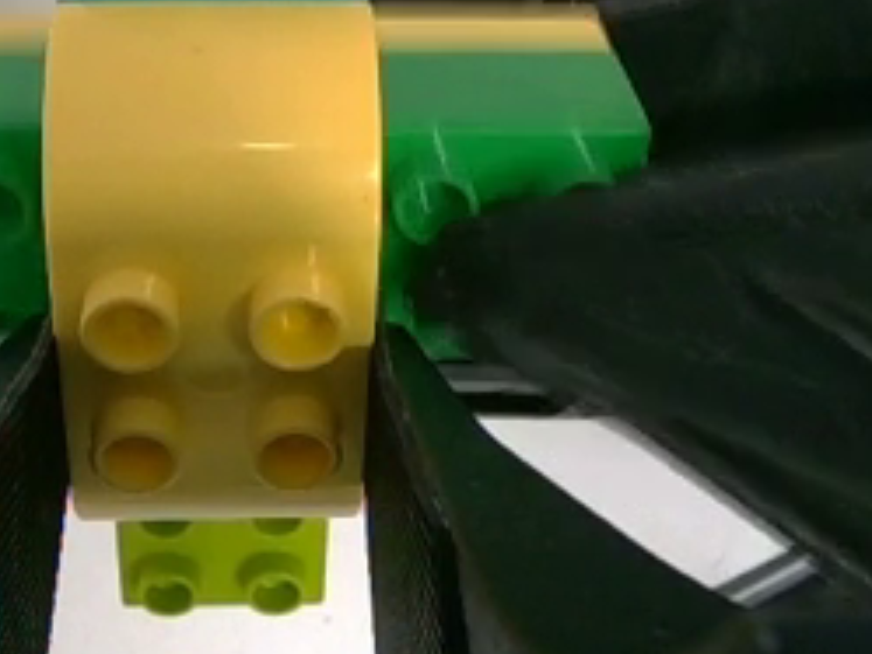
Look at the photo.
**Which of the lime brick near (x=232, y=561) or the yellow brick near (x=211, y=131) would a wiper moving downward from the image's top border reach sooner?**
the yellow brick

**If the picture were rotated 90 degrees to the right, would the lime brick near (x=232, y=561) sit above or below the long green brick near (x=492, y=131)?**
above

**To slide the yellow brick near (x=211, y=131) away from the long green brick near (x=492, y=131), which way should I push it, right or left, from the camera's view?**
left

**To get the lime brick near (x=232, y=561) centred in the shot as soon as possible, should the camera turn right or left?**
left

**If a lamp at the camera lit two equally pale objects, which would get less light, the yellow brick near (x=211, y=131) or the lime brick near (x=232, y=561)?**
the lime brick

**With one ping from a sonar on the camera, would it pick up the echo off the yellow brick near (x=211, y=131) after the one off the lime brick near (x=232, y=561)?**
no

